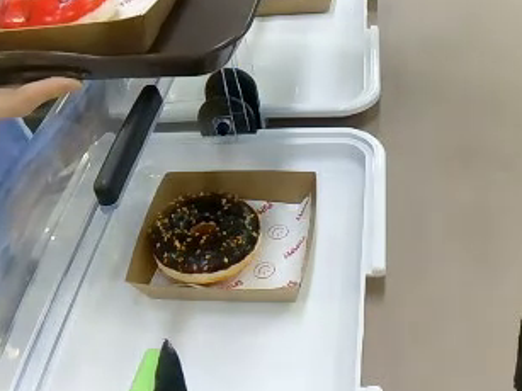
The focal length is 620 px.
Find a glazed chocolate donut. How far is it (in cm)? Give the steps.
Location: (206, 233)
Endpoints: (150, 238), (259, 238)
Size in the image = 259 - 150 = 109 px
Real size ≈ 9.0 cm
Distance = focal length × real size / size in the image = 620 × 9.0 / 109 = 51.2 cm
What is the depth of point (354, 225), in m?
0.526
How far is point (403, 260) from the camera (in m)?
0.501
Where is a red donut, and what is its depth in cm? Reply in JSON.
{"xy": [55, 5], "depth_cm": 41.1}
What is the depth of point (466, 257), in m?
0.497
